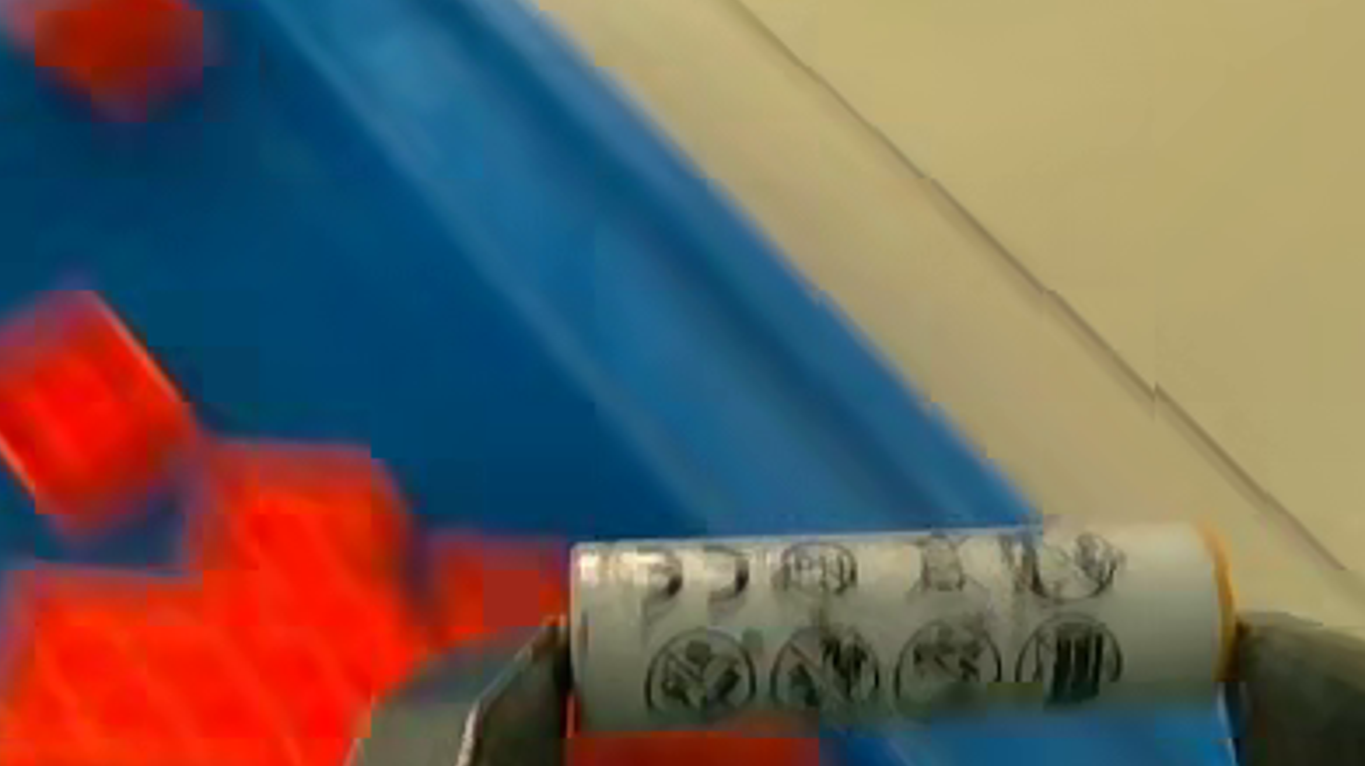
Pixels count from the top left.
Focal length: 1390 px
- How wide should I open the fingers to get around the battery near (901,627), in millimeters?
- Approx. 13 mm.
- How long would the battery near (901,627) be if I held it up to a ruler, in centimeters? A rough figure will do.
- Approx. 5 cm.
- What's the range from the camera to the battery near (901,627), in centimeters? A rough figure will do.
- Approx. 10 cm.
